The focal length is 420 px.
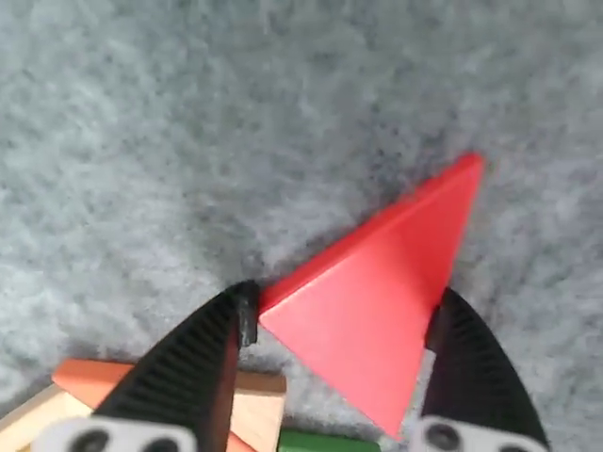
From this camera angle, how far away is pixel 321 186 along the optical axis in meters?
0.105

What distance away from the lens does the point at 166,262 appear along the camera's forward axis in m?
0.117

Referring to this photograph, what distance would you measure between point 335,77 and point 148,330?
91 mm

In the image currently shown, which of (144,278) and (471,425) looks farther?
(144,278)

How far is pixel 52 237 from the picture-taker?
114mm

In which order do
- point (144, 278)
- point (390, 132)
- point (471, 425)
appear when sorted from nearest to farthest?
point (471, 425) < point (390, 132) < point (144, 278)

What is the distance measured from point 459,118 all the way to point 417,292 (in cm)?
4.5

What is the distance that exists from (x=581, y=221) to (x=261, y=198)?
0.080 meters

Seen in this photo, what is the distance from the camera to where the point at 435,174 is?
103 mm

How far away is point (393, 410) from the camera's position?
0.138m

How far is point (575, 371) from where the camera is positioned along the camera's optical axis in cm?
13.0

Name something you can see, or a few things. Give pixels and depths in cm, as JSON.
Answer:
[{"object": "red triangle", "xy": [377, 301], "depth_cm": 11.4}]

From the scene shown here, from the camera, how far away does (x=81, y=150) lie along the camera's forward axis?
102 mm

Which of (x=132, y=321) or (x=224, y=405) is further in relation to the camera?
(x=132, y=321)

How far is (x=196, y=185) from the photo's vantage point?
106 millimetres

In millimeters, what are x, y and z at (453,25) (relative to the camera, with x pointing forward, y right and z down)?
(87, 29, -41)

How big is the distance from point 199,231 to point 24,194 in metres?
0.045

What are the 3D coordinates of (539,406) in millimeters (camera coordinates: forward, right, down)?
(138, 74, 58)
